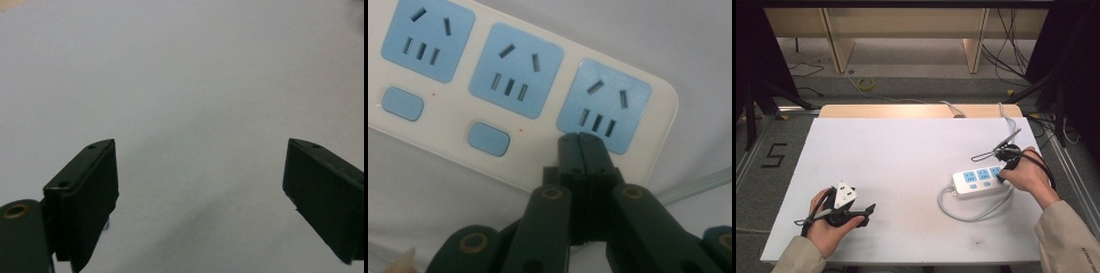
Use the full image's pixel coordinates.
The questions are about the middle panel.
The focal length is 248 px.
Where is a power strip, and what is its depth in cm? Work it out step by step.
Pixel: (502, 97)
Opposite edges: (455, 161), (514, 18)
Size in the image = √((514 − 455)² + (161 − 18)²) = 155 px
True size ≈ 6.8 cm
Depth = focal length × true size / size in the image = 248 × 6.8 / 155 = 10.9 cm
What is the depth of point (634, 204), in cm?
6.5
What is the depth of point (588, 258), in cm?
14.2
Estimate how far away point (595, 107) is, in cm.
10.8
